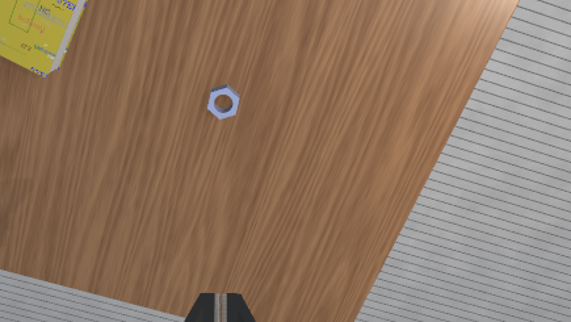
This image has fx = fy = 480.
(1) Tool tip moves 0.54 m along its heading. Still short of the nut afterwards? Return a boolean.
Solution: False
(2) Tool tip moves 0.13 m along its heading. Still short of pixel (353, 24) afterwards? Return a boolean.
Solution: True
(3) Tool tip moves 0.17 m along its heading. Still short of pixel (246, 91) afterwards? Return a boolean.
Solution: True
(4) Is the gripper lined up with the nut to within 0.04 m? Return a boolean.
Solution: True
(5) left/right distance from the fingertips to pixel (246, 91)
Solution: 0.020 m right
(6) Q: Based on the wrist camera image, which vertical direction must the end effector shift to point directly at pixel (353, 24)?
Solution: Up
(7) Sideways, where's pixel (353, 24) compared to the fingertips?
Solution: 0.110 m right
